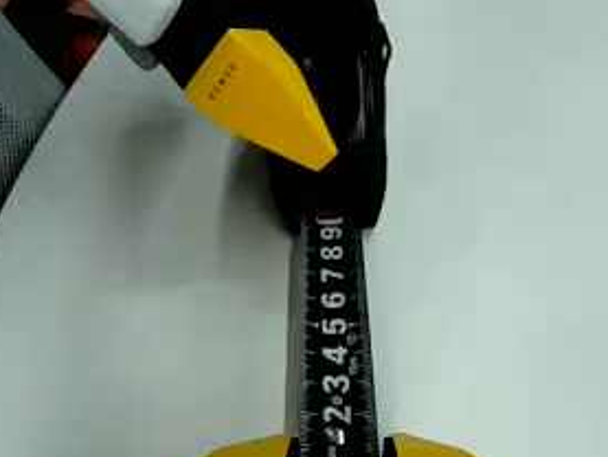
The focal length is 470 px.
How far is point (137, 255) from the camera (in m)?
0.189
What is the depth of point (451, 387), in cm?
14.4
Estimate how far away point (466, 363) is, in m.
0.150
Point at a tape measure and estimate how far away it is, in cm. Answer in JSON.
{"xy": [339, 431], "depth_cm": 11.7}
